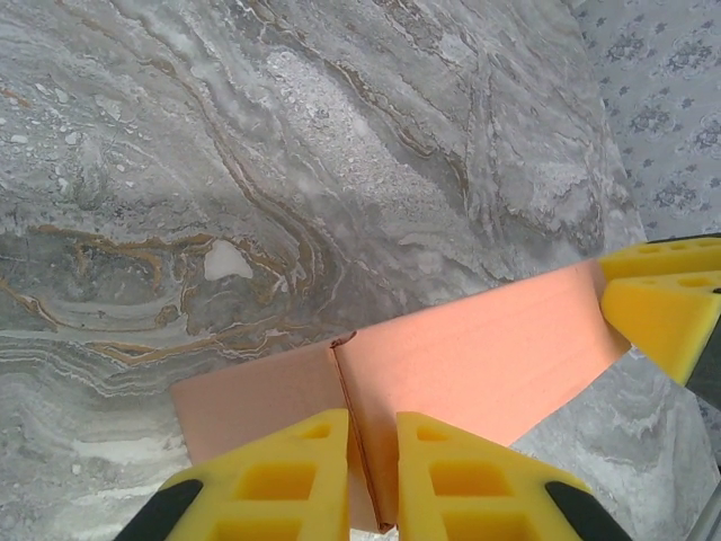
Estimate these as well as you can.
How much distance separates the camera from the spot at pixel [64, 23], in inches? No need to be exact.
7 in

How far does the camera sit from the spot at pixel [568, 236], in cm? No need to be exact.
42 cm

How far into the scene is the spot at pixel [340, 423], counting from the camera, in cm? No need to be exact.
8 cm

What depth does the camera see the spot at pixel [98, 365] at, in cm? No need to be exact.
15 cm

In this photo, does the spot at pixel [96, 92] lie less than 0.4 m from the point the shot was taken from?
Yes

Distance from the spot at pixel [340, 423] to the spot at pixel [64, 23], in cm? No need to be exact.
19 cm

